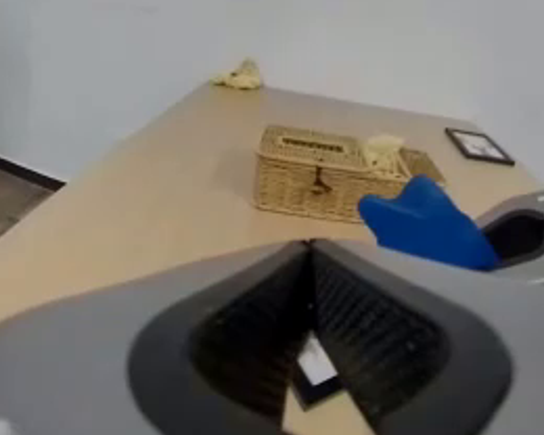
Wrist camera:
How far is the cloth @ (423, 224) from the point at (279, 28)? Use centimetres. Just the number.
95.5
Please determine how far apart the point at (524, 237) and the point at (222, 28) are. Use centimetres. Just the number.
106.6
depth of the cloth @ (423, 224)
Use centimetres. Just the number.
22.0
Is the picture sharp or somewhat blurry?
Somewhat blurry
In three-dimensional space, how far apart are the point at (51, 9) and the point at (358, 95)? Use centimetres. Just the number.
134.8
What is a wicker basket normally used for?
Storing or carrying things
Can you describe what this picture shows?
A gripper is held over a light wooden-looking table with a wicker basket, crumpled pale yellow cloth-like items, dark-framed items and a blue object on or above it.
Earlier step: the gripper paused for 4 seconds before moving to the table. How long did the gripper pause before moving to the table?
The gripper paused for 4 seconds.
